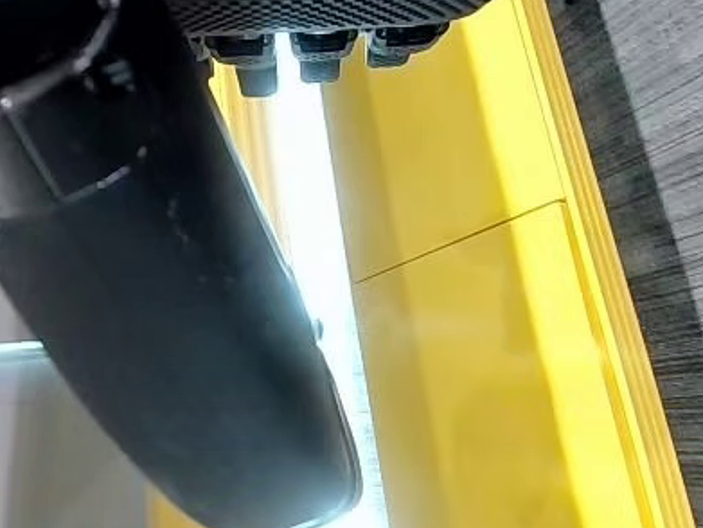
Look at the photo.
| pixel (175, 148) vs pixel (531, 299) nearer | Pixel (175, 148) |
| depth of pixel (630, 151) | 771 millimeters |
| excess range of pixel (525, 162) relative to pixel (222, 164) | 608 millimeters |
| 3D distance between pixel (587, 503) and pixel (175, 148) | 687 millimeters |
| distance camera to pixel (587, 503) | 635 millimeters |
